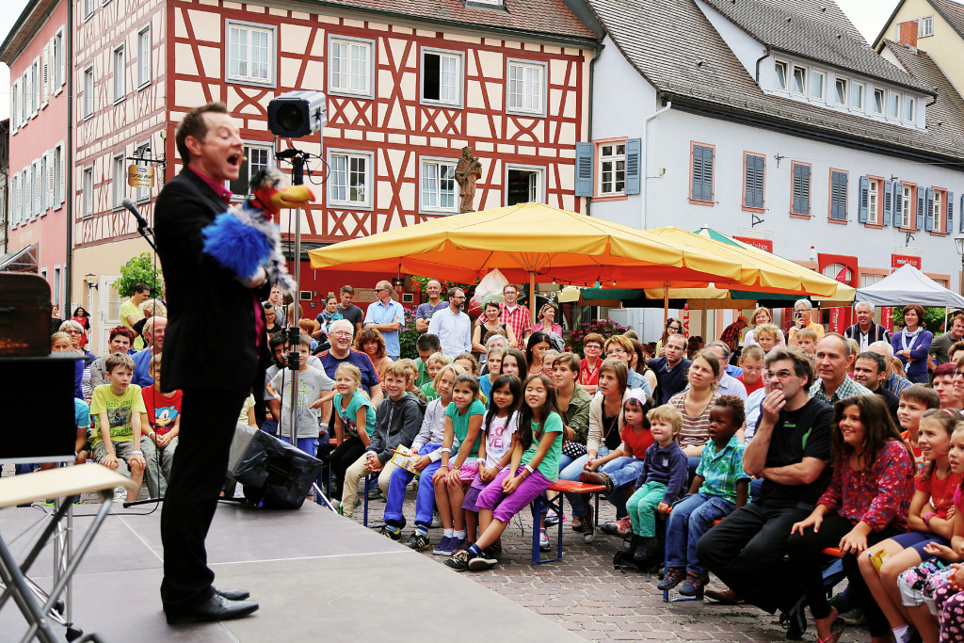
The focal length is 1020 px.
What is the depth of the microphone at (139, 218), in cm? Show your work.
Opposite edges: (125, 197), (148, 232)
Actual size parallel to the image plane ≈ 23.9 cm
Apparent size = √((148 − 125)² + (232 − 197)²) = 42 px
Distance from the camera = focal length × actual size ÷ apparent size = 1020 × 23.9 ÷ 42 = 580.4 cm
